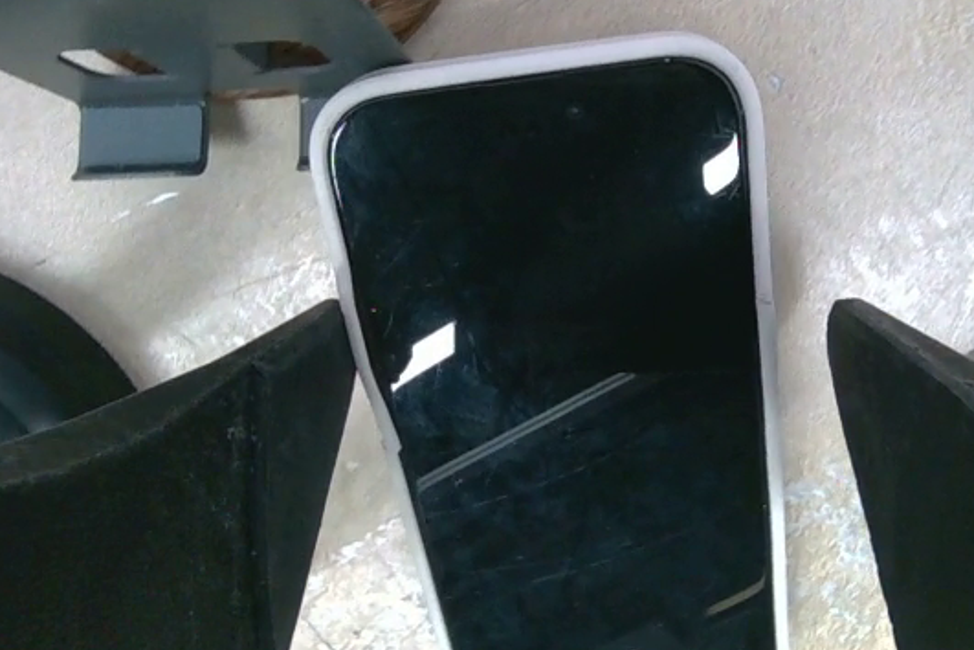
Is the gripper pointing at the phone at <540, 177> tightly enough, meaning within 5 cm?
Options: Yes | No
Yes
By how much should the gripper move forward to bring its tips level with the phone at <540, 177>? Report lengths in centimetres.
1.1 cm.
